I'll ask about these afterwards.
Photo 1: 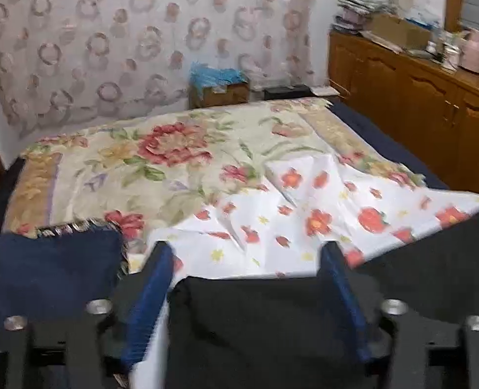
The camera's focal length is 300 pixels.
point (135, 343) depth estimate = 71 mm.
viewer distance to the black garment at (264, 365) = 217 mm.
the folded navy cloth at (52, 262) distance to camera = 201 mm.
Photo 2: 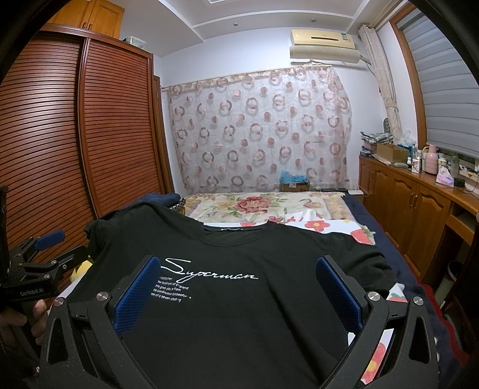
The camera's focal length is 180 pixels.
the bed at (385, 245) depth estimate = 669 mm.
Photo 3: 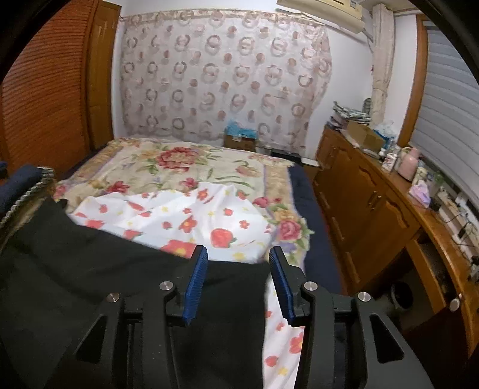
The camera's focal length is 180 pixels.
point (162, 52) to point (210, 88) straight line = 682 mm.
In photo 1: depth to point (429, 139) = 1360 mm.
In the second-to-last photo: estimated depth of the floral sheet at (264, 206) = 1319 mm.
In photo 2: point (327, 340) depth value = 173 mm.
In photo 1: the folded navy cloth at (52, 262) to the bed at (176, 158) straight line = 792 mm.
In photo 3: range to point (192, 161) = 1175 mm.
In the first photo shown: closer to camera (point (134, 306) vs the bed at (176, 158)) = Point (134, 306).
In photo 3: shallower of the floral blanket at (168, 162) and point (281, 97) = The floral blanket at (168, 162).
